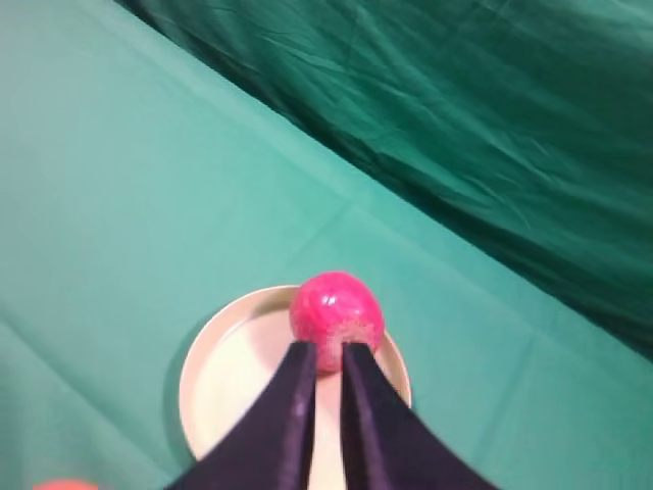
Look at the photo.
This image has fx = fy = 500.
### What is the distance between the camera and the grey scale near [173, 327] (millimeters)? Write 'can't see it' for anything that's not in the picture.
can't see it

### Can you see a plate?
Yes

